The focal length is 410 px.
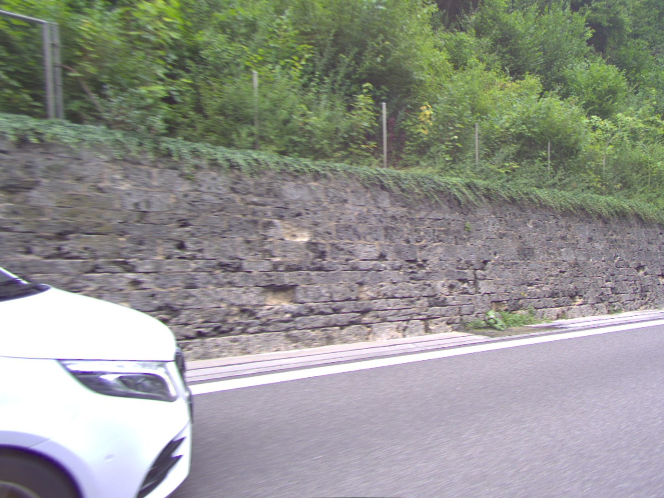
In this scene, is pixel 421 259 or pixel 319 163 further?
pixel 421 259

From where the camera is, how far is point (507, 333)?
7125 mm

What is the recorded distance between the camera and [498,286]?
321 inches

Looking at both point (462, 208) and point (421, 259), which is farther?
point (462, 208)

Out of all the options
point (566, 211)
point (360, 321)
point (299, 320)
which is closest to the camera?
point (299, 320)

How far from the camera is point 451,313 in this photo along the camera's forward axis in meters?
7.42

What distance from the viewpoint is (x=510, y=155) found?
10.2 m

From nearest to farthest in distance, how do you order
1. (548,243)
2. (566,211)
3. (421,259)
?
(421,259) < (548,243) < (566,211)

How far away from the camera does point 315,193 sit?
6.84m

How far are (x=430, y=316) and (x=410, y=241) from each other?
1.36 meters

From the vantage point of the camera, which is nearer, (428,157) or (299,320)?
(299,320)

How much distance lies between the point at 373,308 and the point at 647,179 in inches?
478

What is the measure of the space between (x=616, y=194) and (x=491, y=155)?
483 centimetres

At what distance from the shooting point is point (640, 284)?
425 inches

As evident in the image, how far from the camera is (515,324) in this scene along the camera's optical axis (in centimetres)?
787

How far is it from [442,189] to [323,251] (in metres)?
3.10

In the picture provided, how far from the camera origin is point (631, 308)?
989 centimetres

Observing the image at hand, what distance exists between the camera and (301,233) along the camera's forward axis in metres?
6.59

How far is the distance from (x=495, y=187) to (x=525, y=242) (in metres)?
1.38

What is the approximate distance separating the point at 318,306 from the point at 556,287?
6.06m

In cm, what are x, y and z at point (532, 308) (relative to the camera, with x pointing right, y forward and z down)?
(431, 849, 123)

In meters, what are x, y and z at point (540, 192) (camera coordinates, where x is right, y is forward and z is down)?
(5.02, 9.52, -1.30)

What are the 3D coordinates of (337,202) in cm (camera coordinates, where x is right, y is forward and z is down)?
(11, 696, -75)
